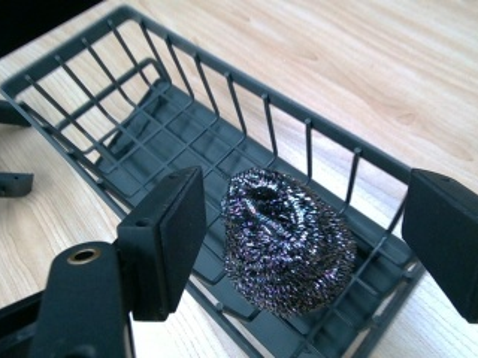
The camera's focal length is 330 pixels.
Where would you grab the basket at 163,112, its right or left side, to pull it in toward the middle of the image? Right
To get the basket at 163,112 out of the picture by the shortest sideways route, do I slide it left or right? Left
